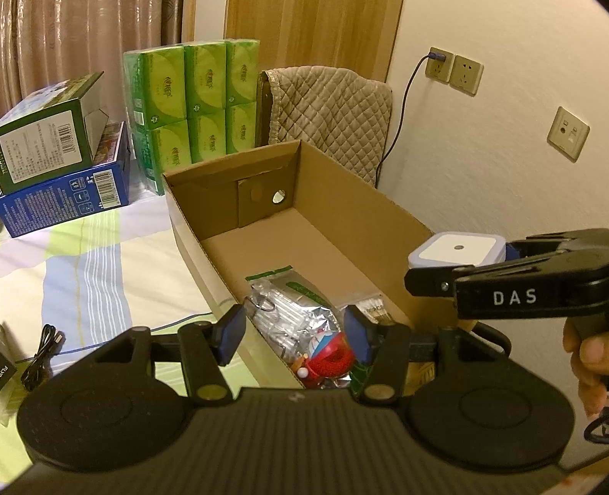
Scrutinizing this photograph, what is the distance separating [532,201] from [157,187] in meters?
0.789

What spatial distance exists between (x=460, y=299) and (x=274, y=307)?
21.7 centimetres

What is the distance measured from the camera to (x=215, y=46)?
0.383 m

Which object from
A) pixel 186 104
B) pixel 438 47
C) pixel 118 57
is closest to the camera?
pixel 186 104

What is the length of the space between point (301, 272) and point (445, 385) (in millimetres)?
342

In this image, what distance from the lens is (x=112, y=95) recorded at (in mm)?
990

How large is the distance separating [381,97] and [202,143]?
53.5 centimetres

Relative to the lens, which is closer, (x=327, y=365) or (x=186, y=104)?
(x=327, y=365)

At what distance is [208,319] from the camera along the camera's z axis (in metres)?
0.324

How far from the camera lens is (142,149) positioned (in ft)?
1.387

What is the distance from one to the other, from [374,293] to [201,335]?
1.048 ft

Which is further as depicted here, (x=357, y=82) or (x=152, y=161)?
(x=357, y=82)

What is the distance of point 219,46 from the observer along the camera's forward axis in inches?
15.25

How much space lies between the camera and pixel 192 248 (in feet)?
0.865

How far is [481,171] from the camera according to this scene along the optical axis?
1.955 feet

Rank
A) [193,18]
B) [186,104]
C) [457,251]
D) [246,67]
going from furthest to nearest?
1. [193,18]
2. [246,67]
3. [186,104]
4. [457,251]

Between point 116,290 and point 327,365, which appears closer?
point 327,365

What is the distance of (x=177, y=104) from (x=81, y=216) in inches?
10.55

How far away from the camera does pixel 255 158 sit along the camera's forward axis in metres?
0.373

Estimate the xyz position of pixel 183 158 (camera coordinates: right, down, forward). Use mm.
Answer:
(-222, -163, 473)

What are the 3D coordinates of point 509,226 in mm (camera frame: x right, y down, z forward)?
(499, -48, 564)

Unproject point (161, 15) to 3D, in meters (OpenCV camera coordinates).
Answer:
(-0.631, -1.037, 0.840)

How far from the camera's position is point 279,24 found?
50.8 centimetres
